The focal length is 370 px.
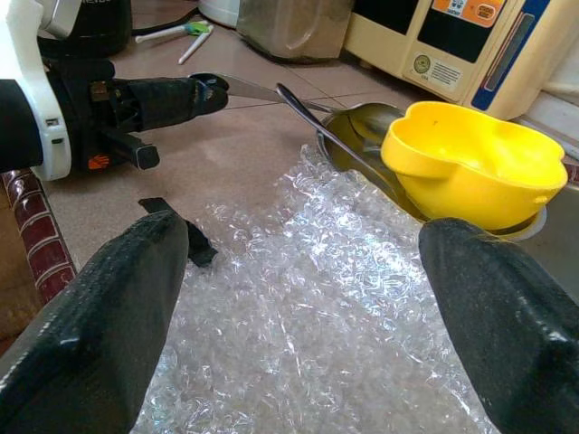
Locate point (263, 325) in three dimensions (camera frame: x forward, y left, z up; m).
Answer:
(0.139, 0.010, -0.043)

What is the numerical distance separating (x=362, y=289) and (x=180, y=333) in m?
0.07

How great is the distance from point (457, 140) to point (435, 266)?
21.6 cm

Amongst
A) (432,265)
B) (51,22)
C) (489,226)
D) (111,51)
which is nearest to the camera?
(432,265)

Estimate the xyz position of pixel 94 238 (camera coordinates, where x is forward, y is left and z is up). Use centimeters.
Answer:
(18.8, 10.1, -1.3)

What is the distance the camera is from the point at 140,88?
8.51 inches

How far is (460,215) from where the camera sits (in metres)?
0.23

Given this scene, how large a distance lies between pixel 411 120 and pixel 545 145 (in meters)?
0.09

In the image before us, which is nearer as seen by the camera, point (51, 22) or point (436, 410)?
point (436, 410)

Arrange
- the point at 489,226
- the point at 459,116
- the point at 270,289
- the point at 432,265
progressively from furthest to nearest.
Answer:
the point at 459,116, the point at 489,226, the point at 270,289, the point at 432,265

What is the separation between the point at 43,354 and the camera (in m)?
0.05

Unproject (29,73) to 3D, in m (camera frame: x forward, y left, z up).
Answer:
(0.168, 0.120, 0.064)

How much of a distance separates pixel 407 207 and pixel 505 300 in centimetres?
18.2

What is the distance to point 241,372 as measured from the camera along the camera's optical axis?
126 millimetres

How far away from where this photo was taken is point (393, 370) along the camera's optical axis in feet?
0.42

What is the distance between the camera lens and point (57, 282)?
16.7cm

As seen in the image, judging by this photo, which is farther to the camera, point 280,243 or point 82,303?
point 280,243

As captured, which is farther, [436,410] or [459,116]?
[459,116]

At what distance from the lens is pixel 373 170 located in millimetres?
261

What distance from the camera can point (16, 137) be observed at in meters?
0.17

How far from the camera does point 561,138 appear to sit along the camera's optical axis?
443mm

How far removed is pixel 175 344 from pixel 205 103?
0.18m

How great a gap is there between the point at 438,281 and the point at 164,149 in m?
0.22
